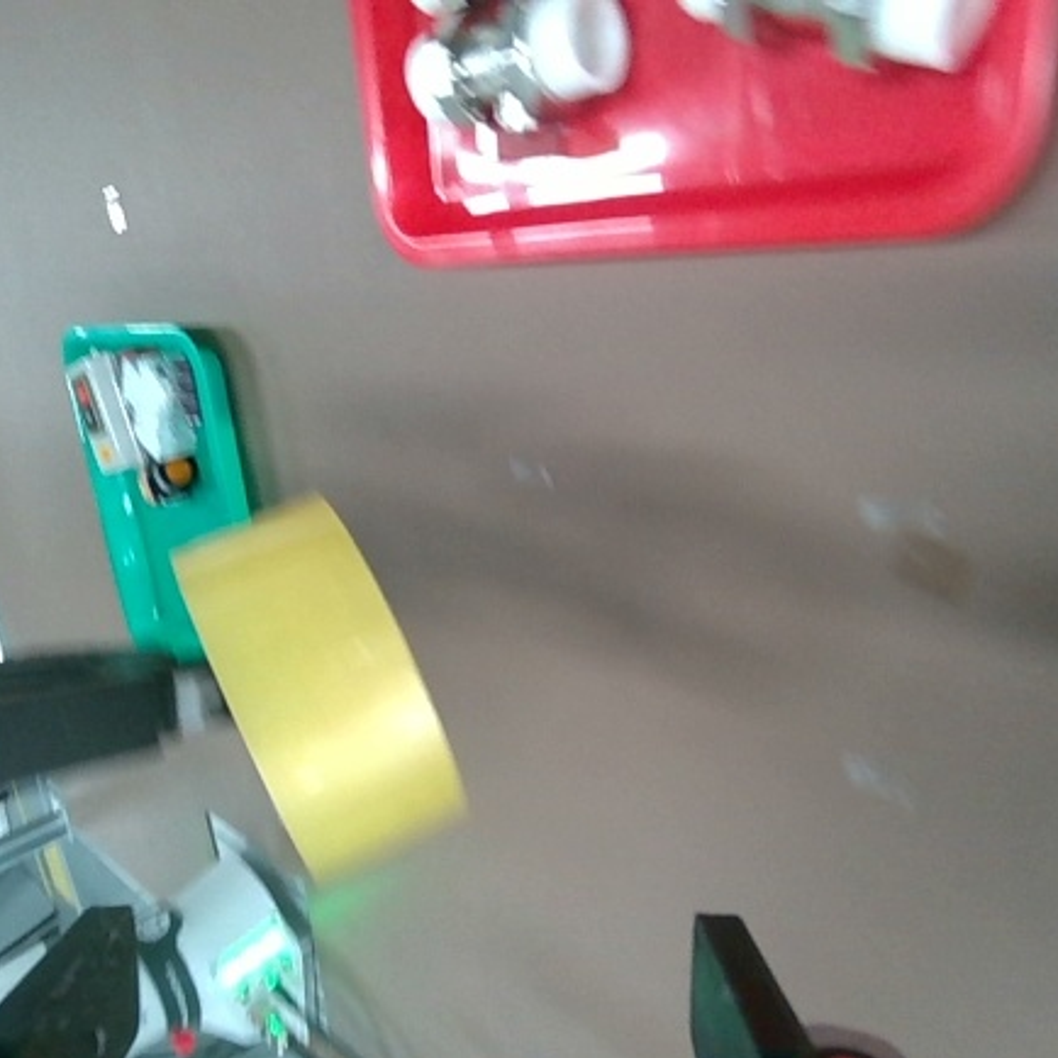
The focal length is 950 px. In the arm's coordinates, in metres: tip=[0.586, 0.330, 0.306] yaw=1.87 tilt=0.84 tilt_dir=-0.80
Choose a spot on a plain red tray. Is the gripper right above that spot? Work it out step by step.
Plain red tray: pixel (732, 145)
Spot straight below the gripper: (1010, 487)
Offset right in the picture ≈ -0.134 m
Offset up in the picture ≈ 0.118 m
Picture right, in the arm's axes = (cos(yaw), sin(yaw)) = (cos(1.87), sin(1.87)) = (-0.295, 0.956)
Picture up, in the arm's axes = (-sin(yaw), cos(yaw)) = (-0.956, -0.295)
Move = offset right × picture right + offset up × picture up = -0.134 × (-0.295, 0.956) + 0.118 × (-0.956, -0.295) = (-0.073, -0.163) m
Goal = tip + move = (0.586, 0.330) + (-0.073, -0.163) = (0.513, 0.167) m
Distance to move = √((-0.073)² + (-0.163)²) = 0.179 m
Lined up (within 0.02 m)? 0.179 ≥ 0.02, so no
